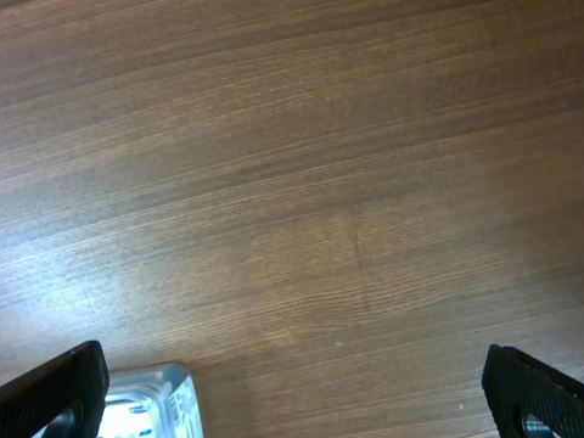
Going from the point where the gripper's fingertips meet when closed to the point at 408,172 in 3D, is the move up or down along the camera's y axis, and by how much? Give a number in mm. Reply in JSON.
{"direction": "up", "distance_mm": 77}

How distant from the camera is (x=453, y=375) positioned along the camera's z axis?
0.343 metres

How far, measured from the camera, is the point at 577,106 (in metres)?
0.352

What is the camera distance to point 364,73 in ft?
1.200

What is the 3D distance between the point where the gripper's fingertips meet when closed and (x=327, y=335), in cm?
26.8

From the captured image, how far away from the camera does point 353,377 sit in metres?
0.348

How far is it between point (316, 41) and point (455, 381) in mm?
334

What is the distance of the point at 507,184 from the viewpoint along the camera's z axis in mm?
351

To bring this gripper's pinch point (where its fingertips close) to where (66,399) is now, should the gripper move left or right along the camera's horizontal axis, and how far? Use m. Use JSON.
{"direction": "left", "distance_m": 0.048}

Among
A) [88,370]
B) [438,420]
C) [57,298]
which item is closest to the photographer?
[88,370]

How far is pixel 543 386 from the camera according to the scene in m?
0.072

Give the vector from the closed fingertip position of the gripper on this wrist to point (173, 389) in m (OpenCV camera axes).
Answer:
(-0.095, 0.098, 0.214)

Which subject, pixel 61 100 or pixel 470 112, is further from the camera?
pixel 61 100

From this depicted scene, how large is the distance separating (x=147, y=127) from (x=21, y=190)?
134 mm

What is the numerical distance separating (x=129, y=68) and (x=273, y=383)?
323mm

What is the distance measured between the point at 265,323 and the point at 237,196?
0.118 meters

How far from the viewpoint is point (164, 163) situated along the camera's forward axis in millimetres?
372

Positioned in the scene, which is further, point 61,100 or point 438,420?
point 61,100

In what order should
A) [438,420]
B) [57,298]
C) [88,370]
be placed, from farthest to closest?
[57,298] > [438,420] > [88,370]

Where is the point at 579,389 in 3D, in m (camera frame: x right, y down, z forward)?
(0.051, 0.030, 0.067)

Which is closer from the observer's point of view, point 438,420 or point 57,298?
point 438,420

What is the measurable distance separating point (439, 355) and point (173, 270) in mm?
251

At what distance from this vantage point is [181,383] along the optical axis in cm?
33.0

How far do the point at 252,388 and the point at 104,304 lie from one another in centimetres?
15.6

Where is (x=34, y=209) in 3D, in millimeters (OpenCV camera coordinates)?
(-241, -9, 377)

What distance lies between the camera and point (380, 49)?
366mm

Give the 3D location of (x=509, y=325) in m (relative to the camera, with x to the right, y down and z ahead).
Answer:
(0.193, 0.095, 0.342)
